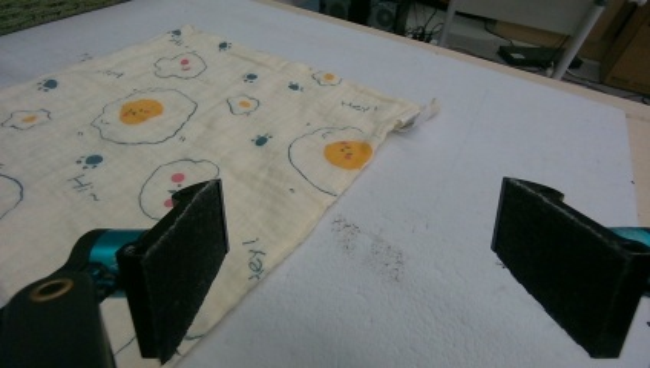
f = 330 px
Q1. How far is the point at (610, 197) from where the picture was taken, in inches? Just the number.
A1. 9.3

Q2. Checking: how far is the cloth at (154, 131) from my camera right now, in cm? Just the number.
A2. 25.6

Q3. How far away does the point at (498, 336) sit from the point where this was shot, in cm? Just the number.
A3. 16.0

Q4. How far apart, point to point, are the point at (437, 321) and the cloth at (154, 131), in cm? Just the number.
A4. 23.5

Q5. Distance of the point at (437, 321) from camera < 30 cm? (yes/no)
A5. Yes.

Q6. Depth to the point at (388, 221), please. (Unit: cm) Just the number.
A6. 20.7

